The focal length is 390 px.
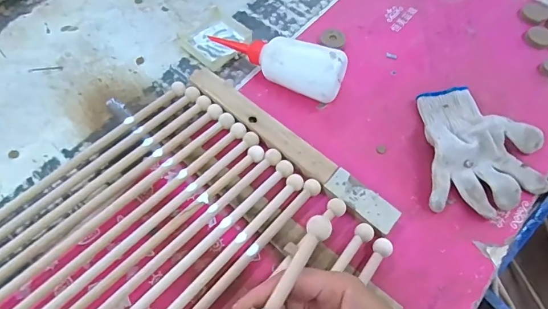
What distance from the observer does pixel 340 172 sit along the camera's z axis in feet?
1.400

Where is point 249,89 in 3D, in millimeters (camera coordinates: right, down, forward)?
(-31, -84, 498)

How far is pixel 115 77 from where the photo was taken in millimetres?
495

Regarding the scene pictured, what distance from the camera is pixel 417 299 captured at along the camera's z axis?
0.374 meters

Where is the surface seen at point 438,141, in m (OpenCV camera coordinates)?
(0.183, -0.015, 0.428)

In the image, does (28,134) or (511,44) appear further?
(511,44)

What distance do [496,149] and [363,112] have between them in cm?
15.6

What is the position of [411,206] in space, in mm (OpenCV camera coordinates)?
(150, 57, 423)

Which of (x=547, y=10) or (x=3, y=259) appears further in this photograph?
(x=547, y=10)

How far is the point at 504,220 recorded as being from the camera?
41.8 centimetres

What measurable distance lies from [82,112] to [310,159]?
279 millimetres

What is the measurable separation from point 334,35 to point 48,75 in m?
0.376

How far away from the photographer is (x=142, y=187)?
1.388ft

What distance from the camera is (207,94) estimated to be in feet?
1.537

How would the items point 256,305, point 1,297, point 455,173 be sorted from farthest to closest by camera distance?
point 455,173
point 1,297
point 256,305

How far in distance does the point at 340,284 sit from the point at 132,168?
0.868 ft

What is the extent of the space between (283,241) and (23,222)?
270 mm

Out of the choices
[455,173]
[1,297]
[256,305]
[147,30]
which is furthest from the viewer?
[147,30]

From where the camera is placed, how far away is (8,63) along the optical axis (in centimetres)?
49.8

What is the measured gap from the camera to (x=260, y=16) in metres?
0.555

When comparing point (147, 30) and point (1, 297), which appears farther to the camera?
point (147, 30)

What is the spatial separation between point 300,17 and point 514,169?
33.7cm

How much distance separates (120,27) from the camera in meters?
0.534
